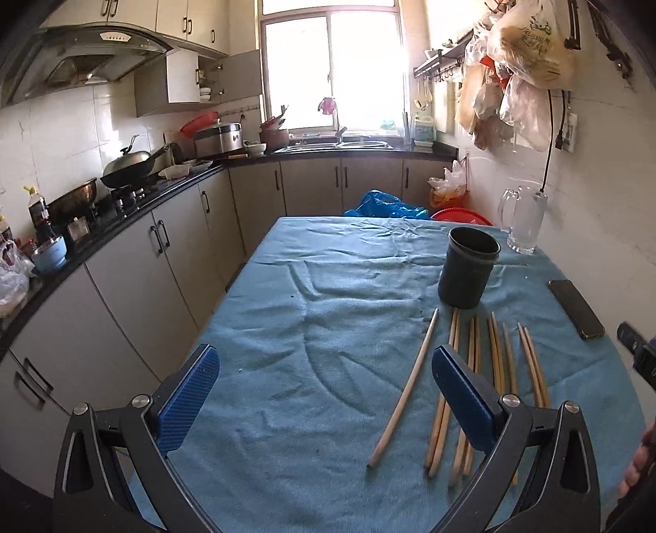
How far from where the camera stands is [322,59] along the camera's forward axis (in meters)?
1.471

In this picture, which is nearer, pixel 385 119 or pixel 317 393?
pixel 317 393

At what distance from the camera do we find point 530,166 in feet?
1.967

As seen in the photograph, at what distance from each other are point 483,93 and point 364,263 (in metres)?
0.927

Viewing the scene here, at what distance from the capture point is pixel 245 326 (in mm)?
332

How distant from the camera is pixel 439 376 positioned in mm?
97

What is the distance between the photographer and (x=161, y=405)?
0.062 meters

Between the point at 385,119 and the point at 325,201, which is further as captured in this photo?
the point at 385,119

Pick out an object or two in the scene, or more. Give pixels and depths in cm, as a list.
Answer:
- dark holder cup (468, 267): 30.3 cm
- blue cloth (320, 320): 34.1 cm

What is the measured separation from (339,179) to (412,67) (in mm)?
1151

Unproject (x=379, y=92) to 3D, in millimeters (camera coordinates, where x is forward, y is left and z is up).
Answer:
(1583, -420, 1419)

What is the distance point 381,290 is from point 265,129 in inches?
66.31

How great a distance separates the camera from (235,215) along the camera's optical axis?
5.322ft

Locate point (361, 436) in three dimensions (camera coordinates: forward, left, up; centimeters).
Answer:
(20.4, -3.3, -15.7)

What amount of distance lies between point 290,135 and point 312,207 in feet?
2.608

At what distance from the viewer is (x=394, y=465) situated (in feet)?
0.571

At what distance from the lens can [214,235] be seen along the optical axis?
1.362 metres

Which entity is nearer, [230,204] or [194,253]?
[194,253]
